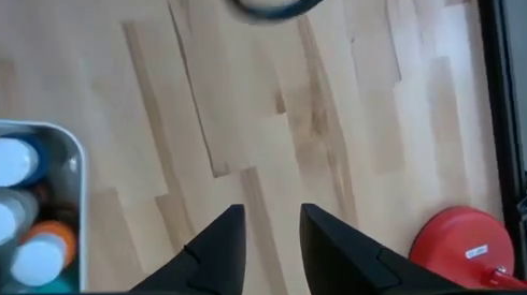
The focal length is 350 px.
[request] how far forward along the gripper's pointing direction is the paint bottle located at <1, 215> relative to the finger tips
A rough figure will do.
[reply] About 0.08 meters
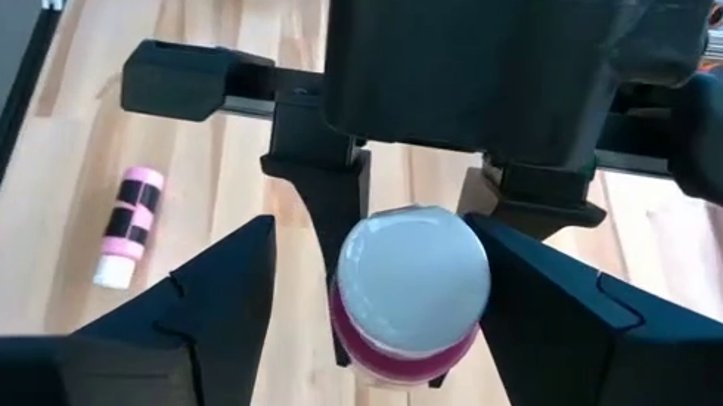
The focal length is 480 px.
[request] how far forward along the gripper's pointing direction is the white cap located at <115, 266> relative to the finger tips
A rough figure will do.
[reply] About 0.23 meters
